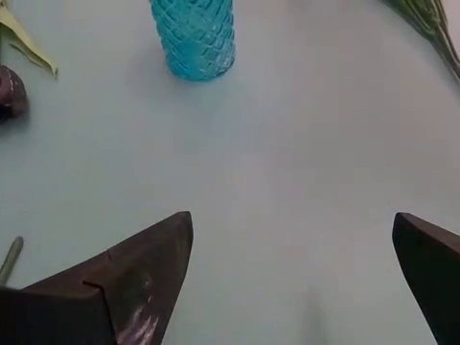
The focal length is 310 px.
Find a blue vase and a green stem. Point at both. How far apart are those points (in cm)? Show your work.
Blue vase: pixel (195, 22), depth ≈ 19.2 cm
Green stem: pixel (444, 44), depth ≈ 26.2 cm
Offset in the image plane ≈ 19.7 cm
Depth offset = 26.2 − 19.2 = 7.0 cm
Distance = √(offset in the image plane² + depth offset²) = √(19.7² + 7.0²) = 20.9 cm
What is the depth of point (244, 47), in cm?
25.6
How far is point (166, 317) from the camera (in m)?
0.086
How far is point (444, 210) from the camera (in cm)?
19.9
